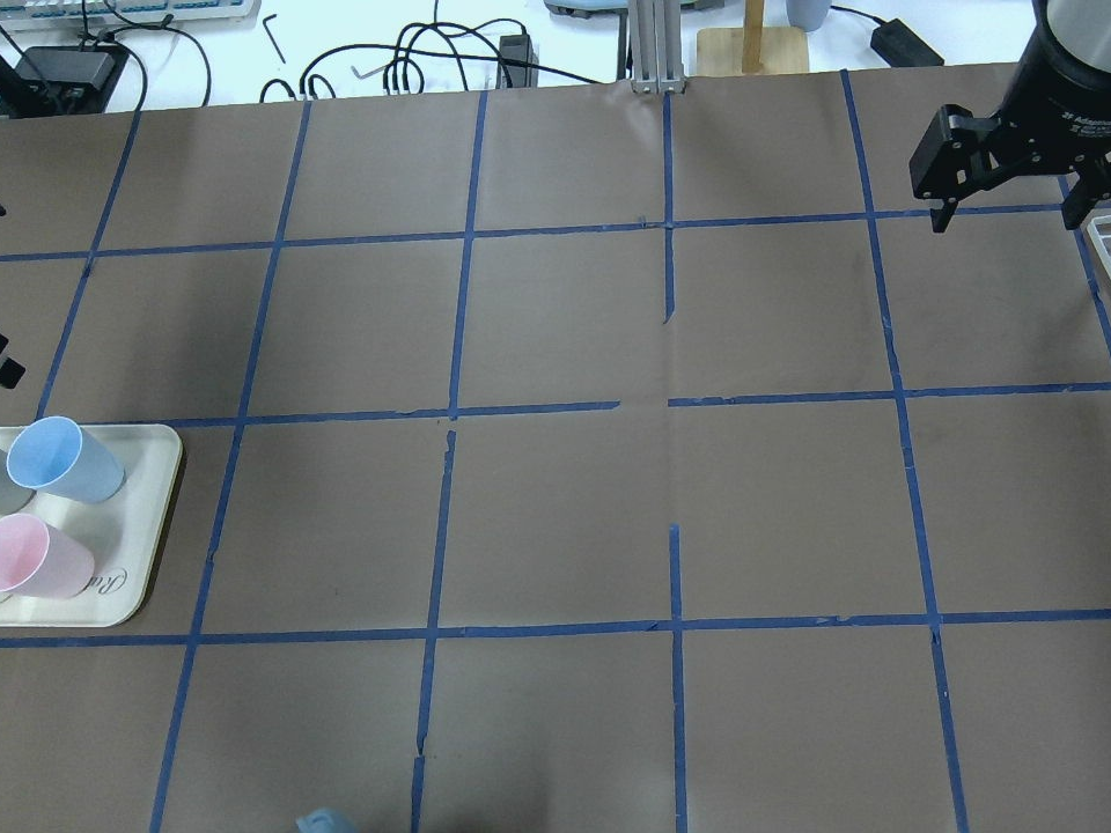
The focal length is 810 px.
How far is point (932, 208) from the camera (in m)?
0.55
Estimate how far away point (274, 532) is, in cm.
84.6
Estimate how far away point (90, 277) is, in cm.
99.5
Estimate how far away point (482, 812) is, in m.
0.72
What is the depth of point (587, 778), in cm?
73.4
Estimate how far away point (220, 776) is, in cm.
74.9
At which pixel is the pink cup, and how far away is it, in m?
(13, 552), 0.810 m
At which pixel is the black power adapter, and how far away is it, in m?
(892, 41), 1.162 m
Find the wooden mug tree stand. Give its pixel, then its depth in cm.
(752, 49), 114.6 cm
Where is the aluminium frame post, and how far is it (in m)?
(656, 60), 1.019 m
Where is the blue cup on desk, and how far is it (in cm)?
(808, 15), 117.7 cm
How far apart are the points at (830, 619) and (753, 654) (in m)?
0.08
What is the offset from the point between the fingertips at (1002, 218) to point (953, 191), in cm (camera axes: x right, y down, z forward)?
-5.3, -0.6, -4.8
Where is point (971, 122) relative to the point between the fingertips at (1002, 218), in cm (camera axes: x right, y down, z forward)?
-5.8, -3.5, -9.0
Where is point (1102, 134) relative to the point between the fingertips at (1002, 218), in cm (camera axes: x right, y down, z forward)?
-0.5, -1.2, -13.5
